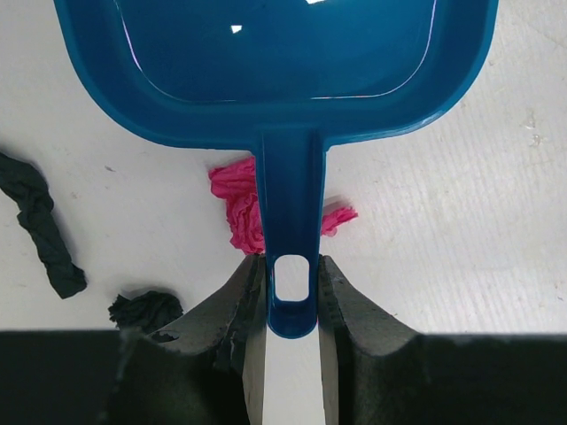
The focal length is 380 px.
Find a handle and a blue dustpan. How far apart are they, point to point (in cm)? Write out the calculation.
Handle: pixel (289, 155), depth ≈ 10.9 cm
Blue dustpan: pixel (278, 79), depth ≈ 12.1 cm
Offset in the image plane ≈ 2.7 cm
Depth offset = 12.1 - 10.9 = 1.2 cm
Distance = sqrt(offset in the image plane^2 + depth offset^2) = sqrt(2.7^2 + 1.2^2) = 3.0 cm
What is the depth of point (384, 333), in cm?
7.5
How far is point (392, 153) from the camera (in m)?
0.239
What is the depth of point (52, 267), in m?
0.271
